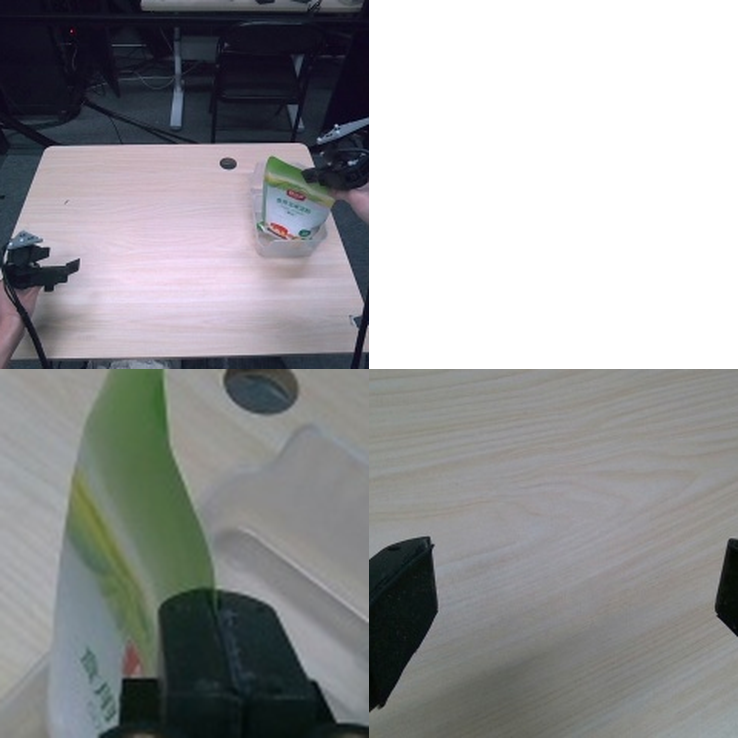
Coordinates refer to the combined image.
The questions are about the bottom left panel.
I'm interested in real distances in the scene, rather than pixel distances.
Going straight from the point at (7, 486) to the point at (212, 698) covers 318mm.
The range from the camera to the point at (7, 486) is 374mm.
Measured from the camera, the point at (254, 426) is 418mm away.
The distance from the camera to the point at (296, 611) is 362mm.
